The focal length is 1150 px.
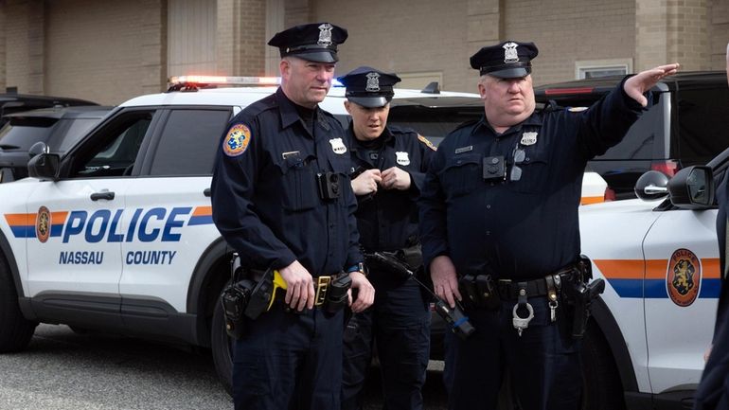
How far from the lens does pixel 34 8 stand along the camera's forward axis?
26016 millimetres

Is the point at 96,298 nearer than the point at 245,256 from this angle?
No

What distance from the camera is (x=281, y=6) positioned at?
67.4 feet

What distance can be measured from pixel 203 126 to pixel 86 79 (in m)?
19.0

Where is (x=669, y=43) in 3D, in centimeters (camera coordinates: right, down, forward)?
(343, -182, 1290)

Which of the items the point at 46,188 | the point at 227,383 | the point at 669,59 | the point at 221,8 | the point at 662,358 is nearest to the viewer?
the point at 662,358

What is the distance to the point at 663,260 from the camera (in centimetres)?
492

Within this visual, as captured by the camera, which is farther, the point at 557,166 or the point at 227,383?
the point at 227,383

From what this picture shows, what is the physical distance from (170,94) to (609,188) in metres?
2.73

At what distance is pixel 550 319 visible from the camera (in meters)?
4.22

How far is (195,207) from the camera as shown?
6602 mm

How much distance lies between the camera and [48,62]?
26109 mm

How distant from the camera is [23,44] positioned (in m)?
26.6

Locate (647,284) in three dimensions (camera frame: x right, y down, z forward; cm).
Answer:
(123, 35, 499)

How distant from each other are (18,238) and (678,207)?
181 inches

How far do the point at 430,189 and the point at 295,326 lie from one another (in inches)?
34.8

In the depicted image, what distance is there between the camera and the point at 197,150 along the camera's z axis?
679 centimetres

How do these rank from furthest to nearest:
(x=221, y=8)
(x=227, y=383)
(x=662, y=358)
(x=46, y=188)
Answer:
(x=221, y=8)
(x=46, y=188)
(x=227, y=383)
(x=662, y=358)

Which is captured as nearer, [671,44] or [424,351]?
[424,351]

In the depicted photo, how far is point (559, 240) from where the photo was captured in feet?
14.0

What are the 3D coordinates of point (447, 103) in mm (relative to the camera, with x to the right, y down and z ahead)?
(466, -569, 6453)

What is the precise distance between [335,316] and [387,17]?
15017 mm

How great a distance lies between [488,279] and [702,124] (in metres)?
3.61
